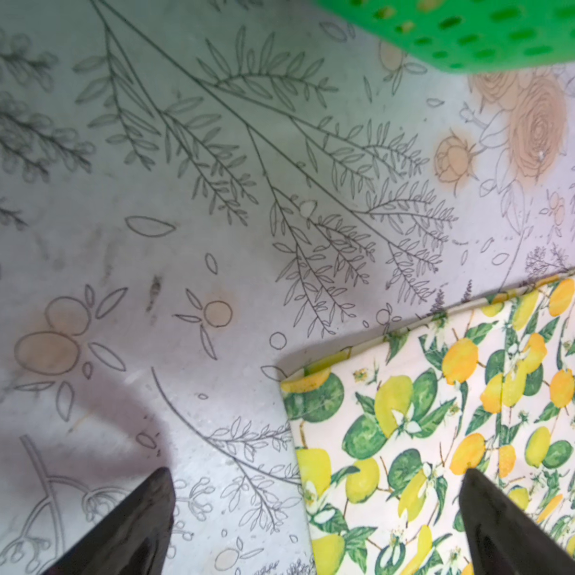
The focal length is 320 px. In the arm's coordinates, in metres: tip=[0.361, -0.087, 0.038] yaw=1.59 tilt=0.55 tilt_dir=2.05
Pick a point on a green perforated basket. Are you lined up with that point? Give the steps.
Green perforated basket: pixel (570, 29)
Where the gripper would land: (279, 432)
Gap right in the image ~ 0.044 m
Gap up in the image ~ 0.106 m
Image right, in the arm's axes = (cos(yaw), sin(yaw)) = (cos(1.59), sin(1.59)) = (-0.019, 1.000)
Image up, in the arm's axes = (-sin(yaw), cos(yaw)) = (-1.000, -0.019)
Move = gap right * image right + gap up * image up = 0.044 * (-0.019, 1.000) + 0.106 * (-1.000, -0.019) = (-0.107, 0.042) m
New position = tip + move = (0.361, -0.087) + (-0.107, 0.042) = (0.254, -0.045) m
Distance to move = sqrt((-0.107)**2 + 0.042**2) = 0.115 m
Lined up (within 0.02 m)? 0.115 >= 0.02, so no
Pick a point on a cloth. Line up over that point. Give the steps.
Cloth: pixel (570, 422)
Where the gripper would land: (279, 432)
Gap right in the image ~ 0.218 m
Gap up in the image ~ -0.061 m, ignoring height (the point only appears above the landing spot because of the viewpoint)
Image right, in the arm's axes = (cos(yaw), sin(yaw)) = (cos(1.59), sin(1.59)) = (-0.019, 1.000)
Image up, in the arm's axes = (-sin(yaw), cos(yaw)) = (-1.000, -0.019)
Move = gap right * image right + gap up * image up = 0.218 * (-0.019, 1.000) + (-0.061) * (-1.000, -0.019) = (0.057, 0.219) m
New position = tip + move = (0.361, -0.087) + (0.057, 0.219) = (0.418, 0.132) m
Distance to move = sqrt(0.057**2 + 0.219**2) = 0.226 m
Lined up before the move (within 0.02 m)? 0.226 >= 0.02, so no
